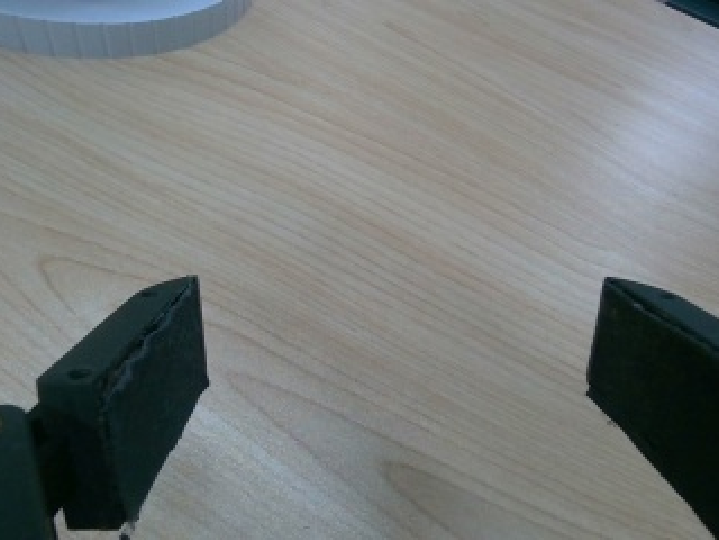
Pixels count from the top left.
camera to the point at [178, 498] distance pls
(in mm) 117 millimeters
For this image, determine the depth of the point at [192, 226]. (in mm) 165 millimeters
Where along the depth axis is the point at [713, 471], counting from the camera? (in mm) 69 millimeters
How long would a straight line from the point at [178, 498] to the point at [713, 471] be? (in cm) 10.8 centimeters
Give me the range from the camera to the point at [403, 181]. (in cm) 20.3 centimeters
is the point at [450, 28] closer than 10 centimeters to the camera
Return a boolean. false
